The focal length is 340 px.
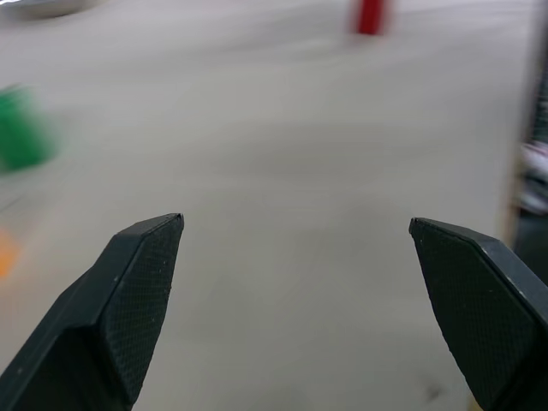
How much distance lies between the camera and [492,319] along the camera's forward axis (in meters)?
0.07

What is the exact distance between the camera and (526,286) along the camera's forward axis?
0.06m

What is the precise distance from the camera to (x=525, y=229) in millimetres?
168

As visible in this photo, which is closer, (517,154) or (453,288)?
(453,288)

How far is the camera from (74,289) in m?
0.06

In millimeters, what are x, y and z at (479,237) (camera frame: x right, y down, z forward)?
(46, 7, 75)

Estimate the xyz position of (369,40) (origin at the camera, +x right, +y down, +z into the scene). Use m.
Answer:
(0.096, -0.168, 0.338)

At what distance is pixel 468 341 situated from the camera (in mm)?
72

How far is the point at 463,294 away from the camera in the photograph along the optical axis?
0.07m

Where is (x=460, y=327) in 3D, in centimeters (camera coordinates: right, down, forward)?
(4.2, 2.7, 7.5)

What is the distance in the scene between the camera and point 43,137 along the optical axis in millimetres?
254

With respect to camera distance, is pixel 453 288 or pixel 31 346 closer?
pixel 31 346

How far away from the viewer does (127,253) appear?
6.9 cm

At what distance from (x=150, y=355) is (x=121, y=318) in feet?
0.06

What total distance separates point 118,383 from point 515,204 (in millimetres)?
203

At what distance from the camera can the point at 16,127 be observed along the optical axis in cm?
23.3

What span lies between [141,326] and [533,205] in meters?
0.20

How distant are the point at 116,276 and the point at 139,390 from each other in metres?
0.03

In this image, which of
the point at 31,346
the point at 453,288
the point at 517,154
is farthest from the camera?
the point at 517,154

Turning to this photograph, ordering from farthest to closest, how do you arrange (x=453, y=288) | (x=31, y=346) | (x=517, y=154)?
(x=517, y=154) > (x=453, y=288) > (x=31, y=346)
